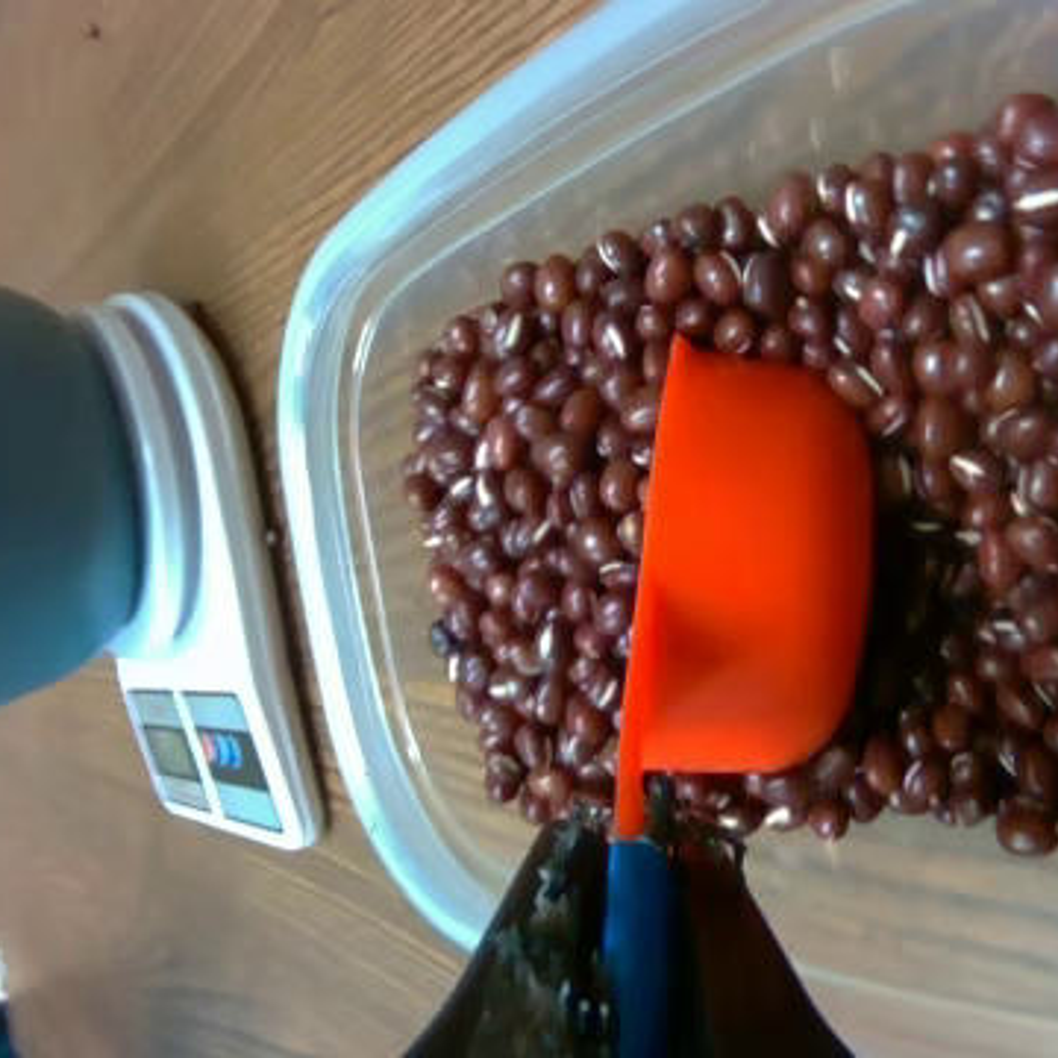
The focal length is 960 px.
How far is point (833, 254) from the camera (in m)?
0.12
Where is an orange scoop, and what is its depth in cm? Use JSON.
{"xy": [762, 489], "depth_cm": 12.0}
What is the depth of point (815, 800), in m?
0.14
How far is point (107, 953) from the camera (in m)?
0.63
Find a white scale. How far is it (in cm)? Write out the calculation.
Pixel: (201, 650)
Edges: (133, 295), (235, 832)
Apparent span = √((235 - 133)² + (832 - 295)²) = 547 px
Real span ≈ 21.4 cm
Depth = focal length × real span / apparent span = 960 × 21.4 / 547 = 37.6 cm
